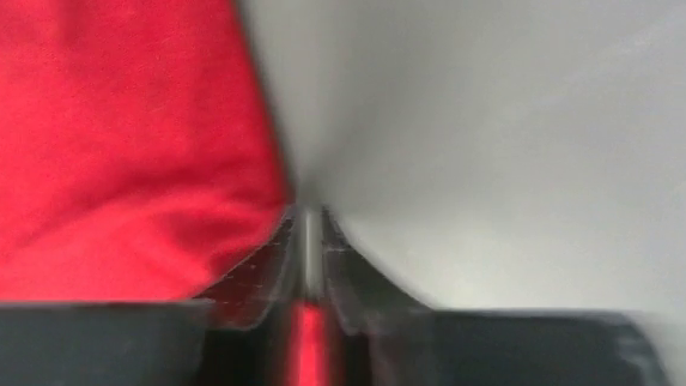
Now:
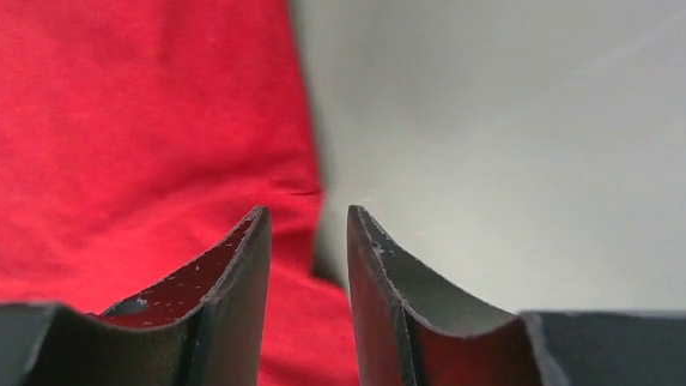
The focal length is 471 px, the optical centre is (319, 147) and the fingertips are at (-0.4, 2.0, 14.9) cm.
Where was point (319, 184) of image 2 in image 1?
[283, 196]
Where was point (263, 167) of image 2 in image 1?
[213, 175]
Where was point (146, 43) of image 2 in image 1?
[42, 20]
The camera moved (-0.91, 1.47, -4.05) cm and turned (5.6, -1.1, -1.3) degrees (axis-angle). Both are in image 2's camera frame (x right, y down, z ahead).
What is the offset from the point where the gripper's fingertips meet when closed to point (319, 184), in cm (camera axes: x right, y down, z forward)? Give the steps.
Same point in image 1: (283, 196)
Lens distortion: small
With the camera's turn undone = (283, 196) rotated by (-5.6, 1.1, 1.3) degrees = (290, 242)
Shift in y = 242 - 184 = 58 px
Pixels from centre = 242 - 147 = 95 px
Depth = (focal length * move down - pixels from centre * move ahead) / shift = (471 * 1.47 - 95 * (-4.05)) / 58 = (692.37 - (-384.75)) / 58 = 1077.12 / 58 = 18.6 cm
Right of the camera = (x - centre x) * depth / focal length = (319 - 319) * 18.6 / 471 = 0.0 cm
Down from the camera = (y - centre y) * depth / focal length = (184 - 147) * 18.6 / 471 = 1.5 cm
Offset = (right, down, depth) - fingertips = (0.0, 1.5, 18.6) - (-0.4, 2.0, 14.9) = (0.4, -0.5, 3.7) cm
Would closing now pinch that exact spot? no
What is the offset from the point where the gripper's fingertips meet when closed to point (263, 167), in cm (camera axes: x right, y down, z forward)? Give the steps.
Same point in image 1: (213, 175)
Lens distortion: small
With the camera's turn undone = (213, 175) rotated by (-5.6, 1.1, 1.3) degrees = (220, 219)
Shift in y = 219 - 167 = 52 px
Pixels from centre = 219 - 147 = 72 px
Depth = (focal length * move down - pixels from centre * move ahead) / shift = (471 * 1.47 - 72 * (-4.05)) / 52 = (692.37 - (-291.6)) / 52 = 983.97 / 52 = 18.9 cm
Right of the camera = (x - centre x) * depth / focal length = (263 - 319) * 18.9 / 471 = -2.2 cm
Down from the camera = (y - centre y) * depth / focal length = (167 - 147) * 18.9 / 471 = 0.8 cm
Offset = (right, down, depth) - fingertips = (-2.2, 0.8, 18.9) - (-0.4, 2.0, 14.9) = (-1.8, -1.2, 4.0) cm
Would closing now pinch that exact spot? no
